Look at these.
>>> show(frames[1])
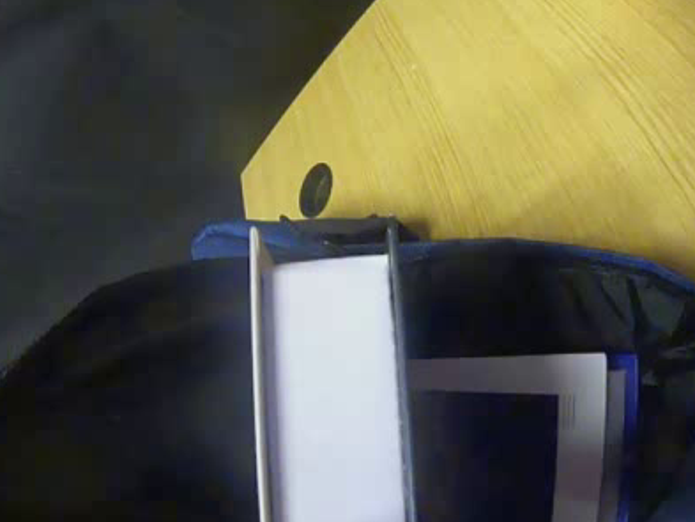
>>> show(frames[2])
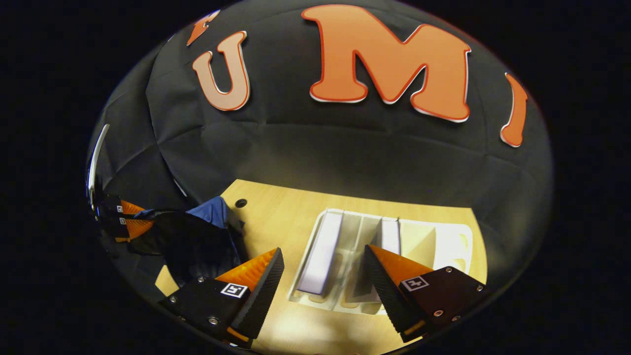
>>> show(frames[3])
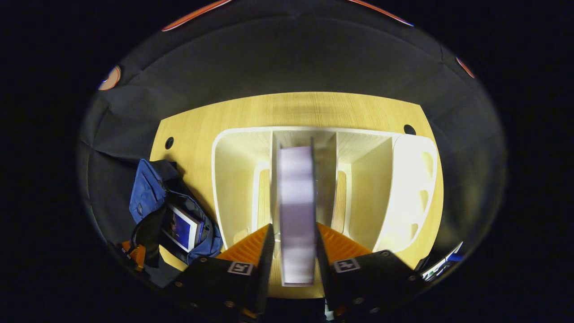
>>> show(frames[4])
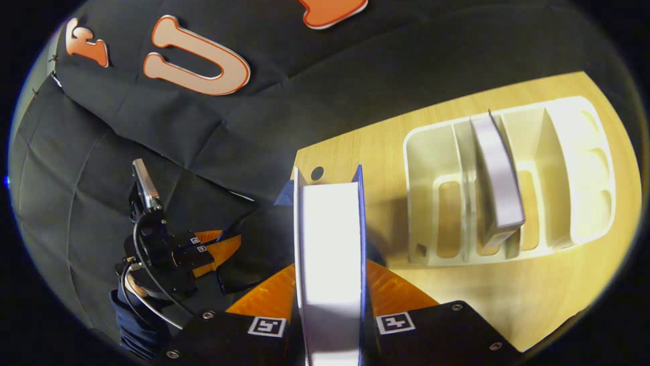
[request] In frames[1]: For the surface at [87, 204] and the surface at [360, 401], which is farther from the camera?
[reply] surface at [87, 204]
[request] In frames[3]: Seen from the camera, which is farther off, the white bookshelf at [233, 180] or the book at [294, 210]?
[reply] white bookshelf
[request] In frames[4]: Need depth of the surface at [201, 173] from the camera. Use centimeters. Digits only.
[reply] 81.4
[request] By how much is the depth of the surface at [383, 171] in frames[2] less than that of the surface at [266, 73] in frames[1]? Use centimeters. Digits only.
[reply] 9.3
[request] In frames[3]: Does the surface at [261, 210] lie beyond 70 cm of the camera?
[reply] Nope.
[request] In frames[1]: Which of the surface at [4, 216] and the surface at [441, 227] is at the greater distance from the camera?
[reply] surface at [4, 216]
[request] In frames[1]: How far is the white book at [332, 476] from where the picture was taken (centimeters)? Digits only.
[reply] 12.1
